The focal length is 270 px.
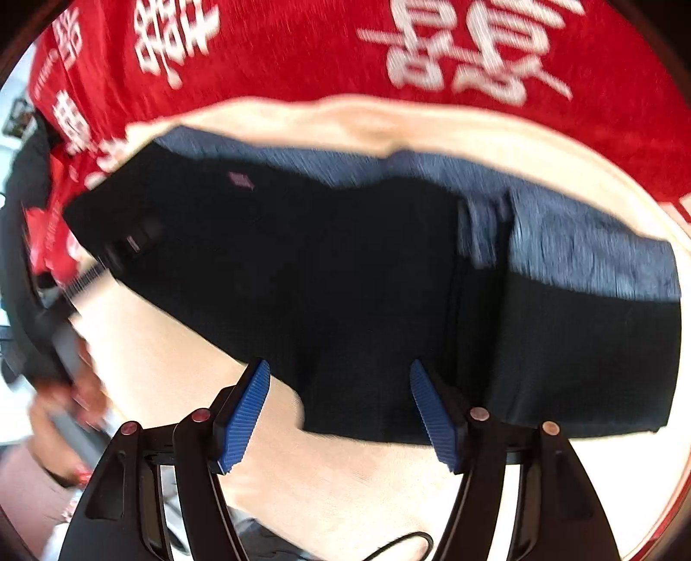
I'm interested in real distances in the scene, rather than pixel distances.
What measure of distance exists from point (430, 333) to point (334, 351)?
0.061m

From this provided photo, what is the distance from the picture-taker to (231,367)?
21.7 cm

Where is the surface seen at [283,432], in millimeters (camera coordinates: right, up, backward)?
(-48, -118, -202)

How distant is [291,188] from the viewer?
0.205m

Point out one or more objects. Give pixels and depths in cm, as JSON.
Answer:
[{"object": "pants", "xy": [346, 281], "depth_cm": 17.6}]

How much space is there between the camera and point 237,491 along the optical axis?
20.6 centimetres

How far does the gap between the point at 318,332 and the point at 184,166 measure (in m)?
0.230

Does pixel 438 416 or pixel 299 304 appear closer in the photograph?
pixel 438 416

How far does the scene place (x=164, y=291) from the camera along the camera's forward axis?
21.0 centimetres

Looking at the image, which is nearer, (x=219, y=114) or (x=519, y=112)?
(x=519, y=112)

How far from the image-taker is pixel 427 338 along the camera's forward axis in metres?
0.153

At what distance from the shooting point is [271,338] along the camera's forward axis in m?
0.184

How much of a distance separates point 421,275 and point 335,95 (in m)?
0.206

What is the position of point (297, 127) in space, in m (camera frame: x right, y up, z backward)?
(-0.043, 0.170, -0.232)

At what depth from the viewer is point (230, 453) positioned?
65 mm

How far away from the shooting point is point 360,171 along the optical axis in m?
0.195

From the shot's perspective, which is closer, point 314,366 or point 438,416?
point 438,416

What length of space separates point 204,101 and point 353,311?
35.5cm
